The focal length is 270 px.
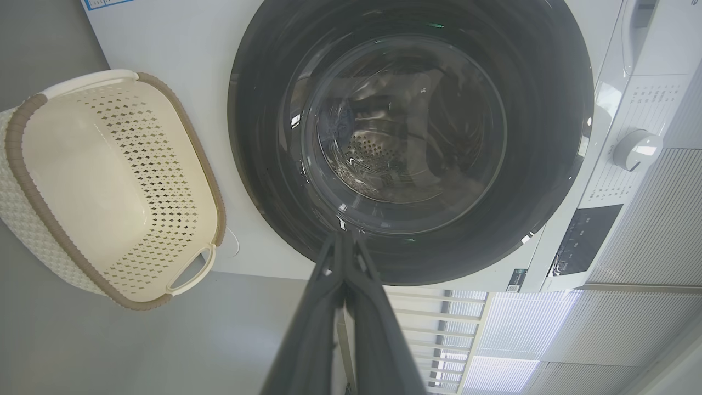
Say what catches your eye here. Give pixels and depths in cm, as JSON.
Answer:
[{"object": "basket", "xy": [191, 142], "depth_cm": 42.7}, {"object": "door", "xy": [263, 109], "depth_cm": 35.6}, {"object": "round knob", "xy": [637, 150], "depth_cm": 33.3}]

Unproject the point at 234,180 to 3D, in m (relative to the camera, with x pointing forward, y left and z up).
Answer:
(0.466, 0.198, 0.019)

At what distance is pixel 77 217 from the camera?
37.2 cm

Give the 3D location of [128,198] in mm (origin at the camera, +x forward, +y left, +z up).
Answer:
(451, 377, -12)

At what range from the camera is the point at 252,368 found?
2.729 feet

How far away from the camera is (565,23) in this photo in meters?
0.26

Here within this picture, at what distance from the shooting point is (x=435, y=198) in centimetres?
43.0

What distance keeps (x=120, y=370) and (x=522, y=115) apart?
0.71 meters

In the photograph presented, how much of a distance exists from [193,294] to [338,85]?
54.6cm

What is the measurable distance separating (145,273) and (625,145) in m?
0.70

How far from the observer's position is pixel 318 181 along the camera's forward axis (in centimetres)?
43.7

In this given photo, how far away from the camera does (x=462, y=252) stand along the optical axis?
431 millimetres

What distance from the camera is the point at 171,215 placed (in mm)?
486

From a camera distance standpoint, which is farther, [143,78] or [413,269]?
[413,269]

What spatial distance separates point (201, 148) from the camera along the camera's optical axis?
43.9cm
